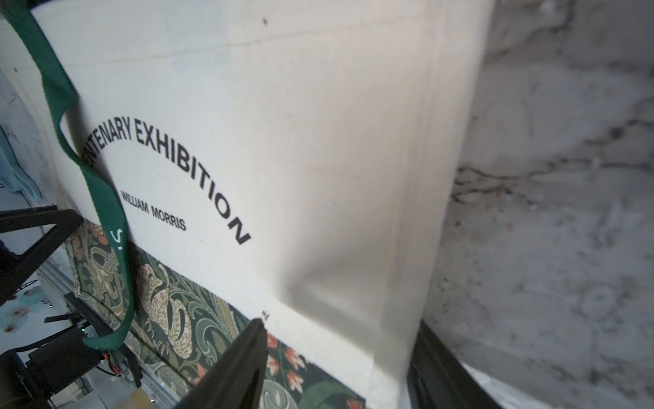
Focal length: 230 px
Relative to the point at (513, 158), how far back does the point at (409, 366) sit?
2.4 cm
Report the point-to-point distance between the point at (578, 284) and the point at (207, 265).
16.1 cm
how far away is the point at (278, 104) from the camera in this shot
7.8 cm
